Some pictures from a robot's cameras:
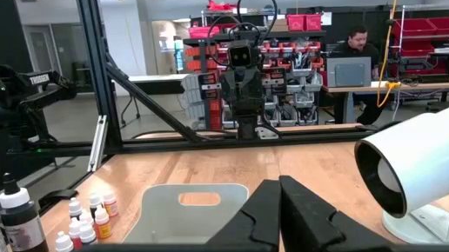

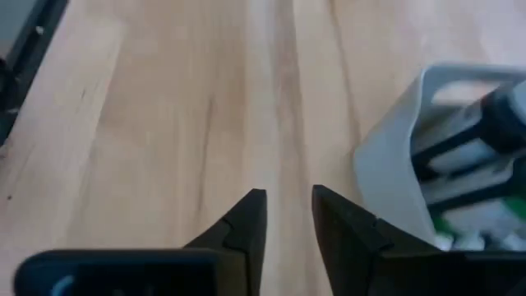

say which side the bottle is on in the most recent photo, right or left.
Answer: right
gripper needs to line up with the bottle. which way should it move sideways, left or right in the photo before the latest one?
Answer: left
